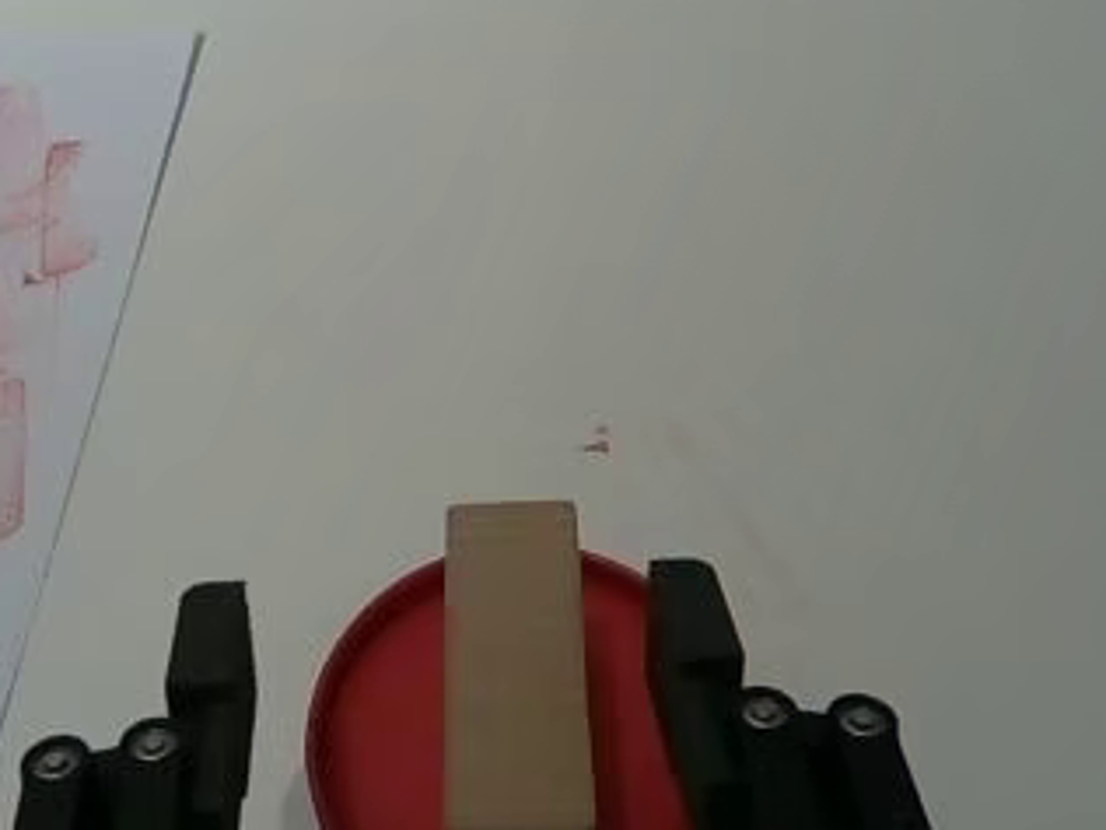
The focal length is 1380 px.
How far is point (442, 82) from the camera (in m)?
0.319
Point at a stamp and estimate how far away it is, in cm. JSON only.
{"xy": [512, 737], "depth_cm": 16.2}
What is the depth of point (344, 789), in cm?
19.8
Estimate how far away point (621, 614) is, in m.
0.205
